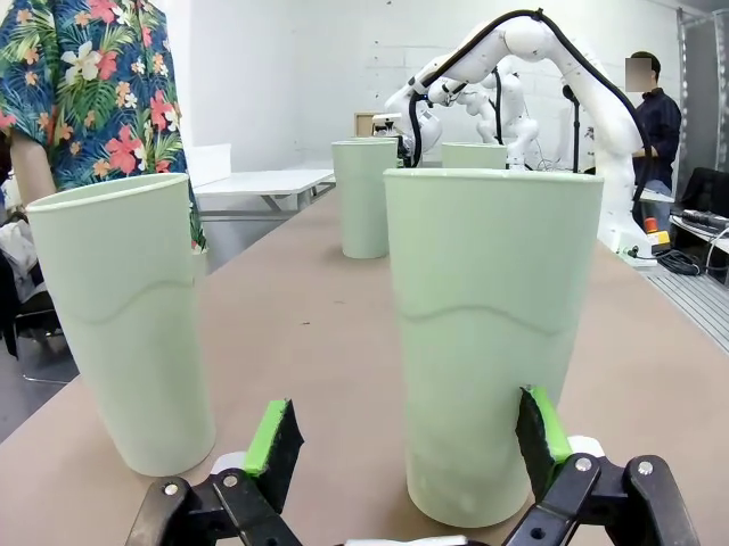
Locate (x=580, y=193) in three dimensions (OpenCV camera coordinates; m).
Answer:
(0.060, -0.024, 0.104)

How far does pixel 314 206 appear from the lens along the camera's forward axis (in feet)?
3.091

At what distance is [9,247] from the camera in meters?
1.613

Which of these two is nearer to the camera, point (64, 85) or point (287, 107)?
point (64, 85)

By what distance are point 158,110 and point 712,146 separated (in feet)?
12.961

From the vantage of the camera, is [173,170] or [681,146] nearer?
[173,170]

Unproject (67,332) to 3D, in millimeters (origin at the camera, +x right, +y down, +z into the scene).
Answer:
(-143, 26, 162)

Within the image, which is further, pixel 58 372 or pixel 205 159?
pixel 58 372

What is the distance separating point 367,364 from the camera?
329 mm

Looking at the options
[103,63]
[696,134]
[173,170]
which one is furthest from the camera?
[696,134]

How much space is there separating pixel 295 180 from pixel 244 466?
147.9 cm

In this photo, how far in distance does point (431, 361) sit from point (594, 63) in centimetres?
100.9

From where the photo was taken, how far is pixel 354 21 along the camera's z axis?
3241mm

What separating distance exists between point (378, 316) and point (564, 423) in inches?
8.27

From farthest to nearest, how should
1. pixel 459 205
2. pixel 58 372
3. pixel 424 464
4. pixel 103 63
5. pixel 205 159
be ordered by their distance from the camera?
pixel 58 372 > pixel 205 159 > pixel 103 63 > pixel 424 464 > pixel 459 205

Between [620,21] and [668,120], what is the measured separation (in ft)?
6.009

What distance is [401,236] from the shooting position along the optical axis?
0.132m

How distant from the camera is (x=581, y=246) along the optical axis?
4.41 inches

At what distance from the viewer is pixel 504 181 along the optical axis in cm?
10.2

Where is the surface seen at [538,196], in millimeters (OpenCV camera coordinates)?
(46, -22, 102)

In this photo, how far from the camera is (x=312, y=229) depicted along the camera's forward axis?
0.737 m

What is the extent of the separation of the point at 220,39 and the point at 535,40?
1972mm

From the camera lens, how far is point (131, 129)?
622 millimetres
